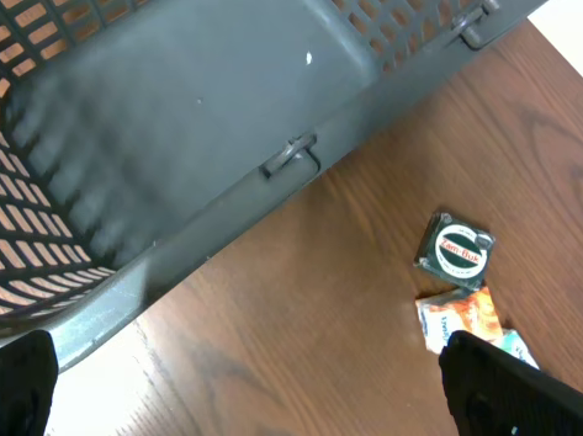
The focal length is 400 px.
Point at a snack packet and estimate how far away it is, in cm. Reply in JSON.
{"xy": [457, 310], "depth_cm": 39.5}
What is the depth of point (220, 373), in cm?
40.0
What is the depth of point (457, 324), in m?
0.393
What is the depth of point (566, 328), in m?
0.437
